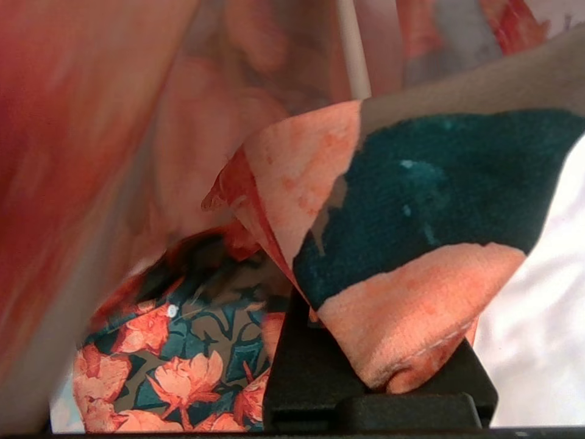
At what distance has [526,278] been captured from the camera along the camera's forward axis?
0.32 metres

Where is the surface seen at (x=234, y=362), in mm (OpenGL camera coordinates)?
(-54, -133, -367)

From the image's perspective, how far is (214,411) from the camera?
1.162 ft

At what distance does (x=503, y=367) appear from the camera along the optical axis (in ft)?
0.98

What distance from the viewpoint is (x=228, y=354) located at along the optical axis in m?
0.37

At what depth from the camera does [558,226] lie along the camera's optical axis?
32.7 cm

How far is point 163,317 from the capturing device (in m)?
0.40

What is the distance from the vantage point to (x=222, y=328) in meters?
0.38

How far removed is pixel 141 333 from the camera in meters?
0.40

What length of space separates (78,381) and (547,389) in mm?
425

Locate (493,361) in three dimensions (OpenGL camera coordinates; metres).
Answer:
(0.163, -0.115, -0.303)

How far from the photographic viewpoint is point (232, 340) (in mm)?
375

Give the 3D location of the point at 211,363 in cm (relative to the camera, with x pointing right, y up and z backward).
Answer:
(-7.5, -13.5, -37.1)

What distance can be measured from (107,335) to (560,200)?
45.6 centimetres

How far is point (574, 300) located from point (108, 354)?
432mm
